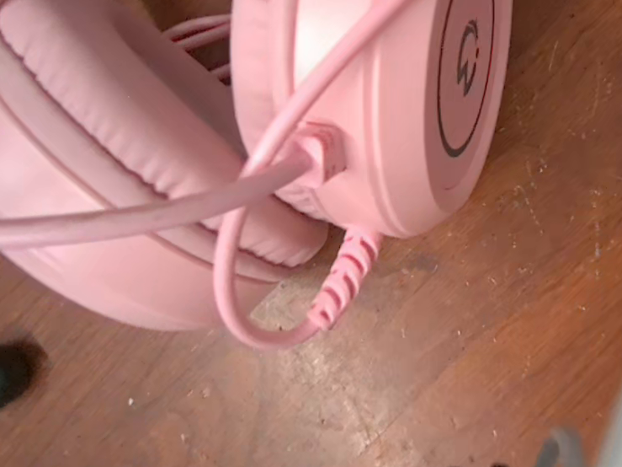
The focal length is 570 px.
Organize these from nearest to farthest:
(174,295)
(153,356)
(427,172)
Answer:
(427,172) → (174,295) → (153,356)

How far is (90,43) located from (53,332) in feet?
0.50

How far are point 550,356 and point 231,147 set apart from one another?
12.6cm

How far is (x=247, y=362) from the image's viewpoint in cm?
23.5

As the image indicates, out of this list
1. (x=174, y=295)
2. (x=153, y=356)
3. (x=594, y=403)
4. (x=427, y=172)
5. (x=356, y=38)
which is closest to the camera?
(x=356, y=38)

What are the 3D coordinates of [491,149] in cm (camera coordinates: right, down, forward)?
(6.5, -2.8, 19.7)

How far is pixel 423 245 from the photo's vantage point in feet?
0.68

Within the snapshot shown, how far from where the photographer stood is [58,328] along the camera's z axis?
0.875 ft

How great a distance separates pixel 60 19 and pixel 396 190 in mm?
83

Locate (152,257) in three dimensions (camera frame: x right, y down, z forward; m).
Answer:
(-0.033, 0.004, 0.144)

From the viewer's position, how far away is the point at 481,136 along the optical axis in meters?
0.17

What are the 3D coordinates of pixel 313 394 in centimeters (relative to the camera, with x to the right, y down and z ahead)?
(0.4, 5.5, 22.5)

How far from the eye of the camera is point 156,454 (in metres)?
0.25

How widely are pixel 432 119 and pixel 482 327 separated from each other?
0.10 meters

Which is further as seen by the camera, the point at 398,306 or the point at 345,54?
the point at 398,306

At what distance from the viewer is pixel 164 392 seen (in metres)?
0.25

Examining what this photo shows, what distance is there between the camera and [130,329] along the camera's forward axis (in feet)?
0.83

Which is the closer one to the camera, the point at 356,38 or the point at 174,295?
the point at 356,38

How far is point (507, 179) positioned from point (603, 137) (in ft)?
0.12

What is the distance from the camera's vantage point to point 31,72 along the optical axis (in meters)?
0.14

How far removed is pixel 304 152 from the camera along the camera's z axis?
0.12m

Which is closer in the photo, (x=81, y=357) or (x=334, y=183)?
(x=334, y=183)

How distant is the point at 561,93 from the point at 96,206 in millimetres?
146
